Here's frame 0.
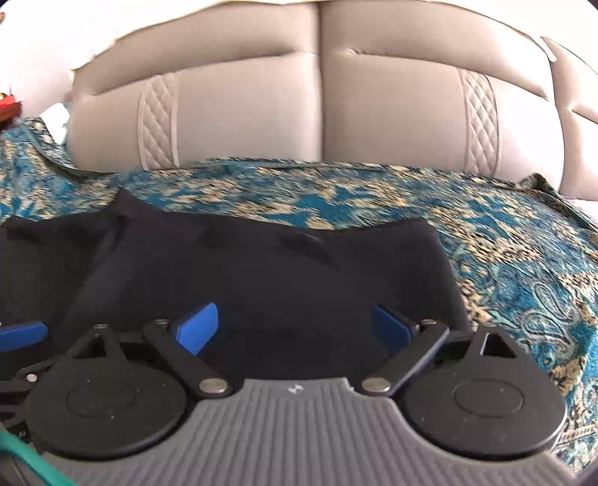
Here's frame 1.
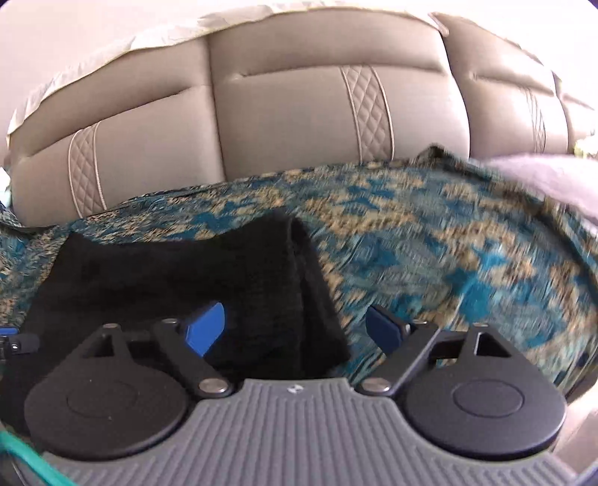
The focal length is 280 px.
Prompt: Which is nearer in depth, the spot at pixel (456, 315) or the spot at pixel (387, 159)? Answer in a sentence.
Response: Pretty sure it's the spot at pixel (456, 315).

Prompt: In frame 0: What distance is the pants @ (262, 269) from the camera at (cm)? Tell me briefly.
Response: 21.3 cm from the camera.

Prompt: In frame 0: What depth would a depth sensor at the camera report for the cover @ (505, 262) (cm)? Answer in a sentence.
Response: The camera is 21.5 cm from the cover @ (505, 262).

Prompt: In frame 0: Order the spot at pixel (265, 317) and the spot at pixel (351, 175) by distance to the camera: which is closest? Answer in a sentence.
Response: That would be the spot at pixel (265, 317).

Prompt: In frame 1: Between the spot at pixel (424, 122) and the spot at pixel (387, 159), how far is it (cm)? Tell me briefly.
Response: Roughly 14.3 cm.

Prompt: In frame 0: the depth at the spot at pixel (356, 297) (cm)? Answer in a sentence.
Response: The depth is 18.7 cm.

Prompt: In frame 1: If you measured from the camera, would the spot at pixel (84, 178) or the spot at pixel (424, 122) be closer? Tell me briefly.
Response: The spot at pixel (84, 178), by the look of it.

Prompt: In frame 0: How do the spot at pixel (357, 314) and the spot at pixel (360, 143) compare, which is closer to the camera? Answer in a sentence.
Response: The spot at pixel (357, 314) is in front.

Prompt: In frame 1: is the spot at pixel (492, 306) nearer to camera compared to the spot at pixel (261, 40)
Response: yes

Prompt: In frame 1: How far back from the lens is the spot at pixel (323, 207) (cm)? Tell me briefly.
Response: Depth: 35.6 cm.

